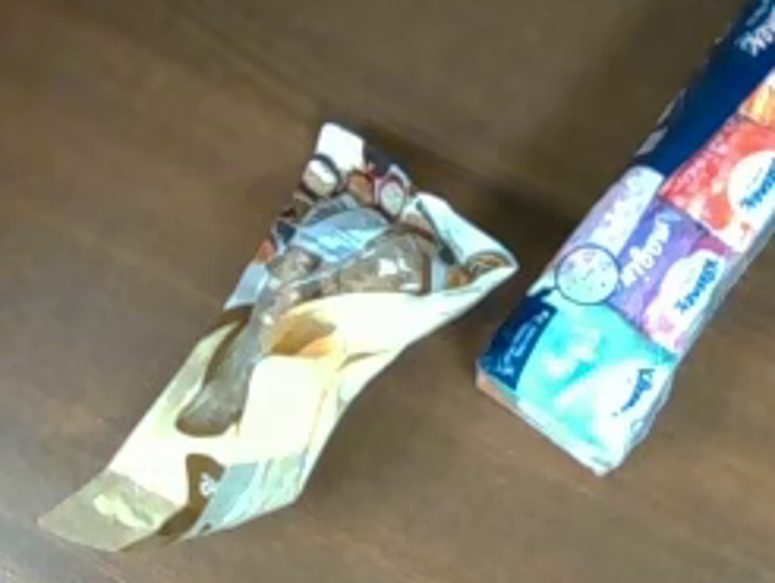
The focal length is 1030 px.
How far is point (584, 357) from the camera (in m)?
0.42
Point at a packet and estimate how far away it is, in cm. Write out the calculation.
Location: (376, 266)
Edge pixels: (177, 537), (422, 193)
Apparent span = sqrt((422 - 177)^2 + (537 - 193)^2) = 422 px
Real span ≈ 17.7 cm
Distance = focal length * real span / apparent span = 1030 * 17.7 / 422 = 43.2 cm
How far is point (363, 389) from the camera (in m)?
0.48
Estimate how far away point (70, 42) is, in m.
0.51
